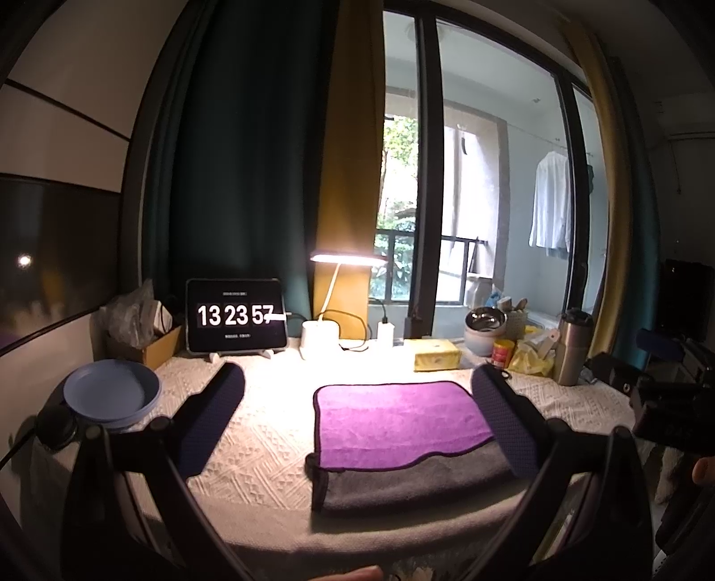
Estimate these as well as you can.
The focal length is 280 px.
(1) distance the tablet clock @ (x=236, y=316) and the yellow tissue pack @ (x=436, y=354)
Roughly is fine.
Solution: 19 in
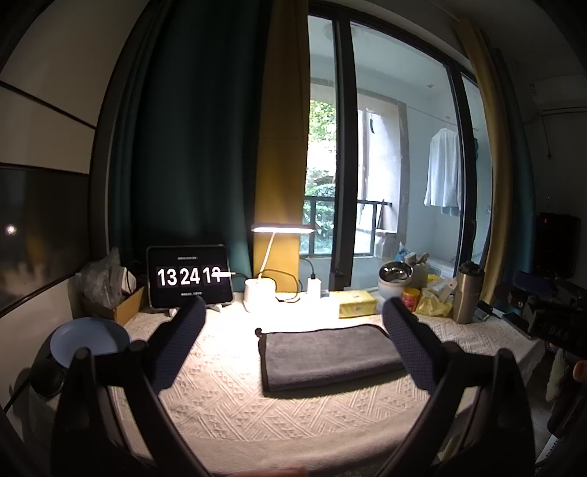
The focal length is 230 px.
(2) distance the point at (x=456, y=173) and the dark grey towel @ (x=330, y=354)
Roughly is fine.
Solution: 75 in
